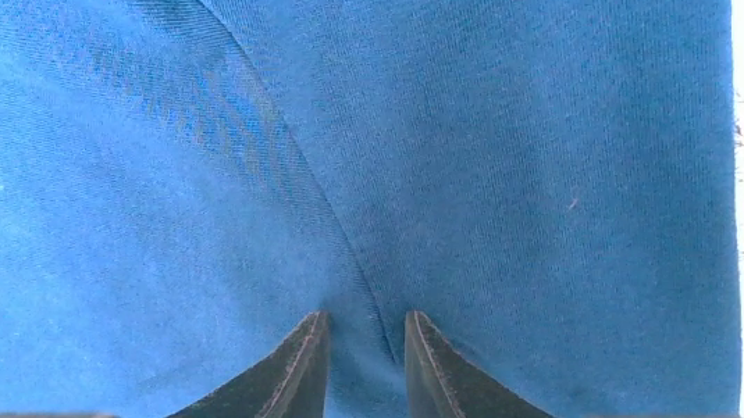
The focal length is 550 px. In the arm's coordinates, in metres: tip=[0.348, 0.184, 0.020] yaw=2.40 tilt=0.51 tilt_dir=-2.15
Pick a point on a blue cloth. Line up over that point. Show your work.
Blue cloth: at (210, 129)
Where the gripper would land: (365, 324)
Error right in the image ≈ -0.038 m
Error up in the image ≈ 0.052 m
Image right, in the arm's axes = (cos(yaw), sin(yaw)) = (cos(2.40), sin(2.40)) = (-0.737, 0.675)
Image up, in the arm's axes = (-sin(yaw), cos(yaw)) = (-0.675, -0.737)
Move = error right * image right + error up * image up = -0.038 * (-0.737, 0.675) + 0.052 * (-0.675, -0.737) = (-0.007, -0.064) m
Goal = tip + move = (0.348, 0.184) + (-0.007, -0.064) = (0.341, 0.120) m
Distance to move = sqrt((-0.007)^2 + (-0.064)^2) = 0.064 m
Already lined up (within 0.02 m)? 0.064 >= 0.02, so no
